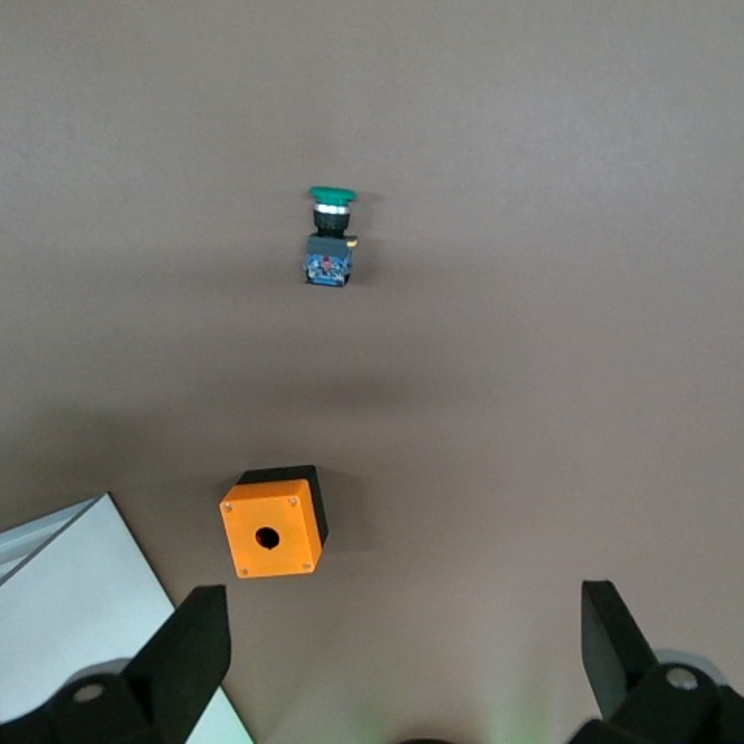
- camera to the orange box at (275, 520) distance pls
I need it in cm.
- around 52.6 centimeters
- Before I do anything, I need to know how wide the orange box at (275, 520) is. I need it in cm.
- around 8.9 centimeters
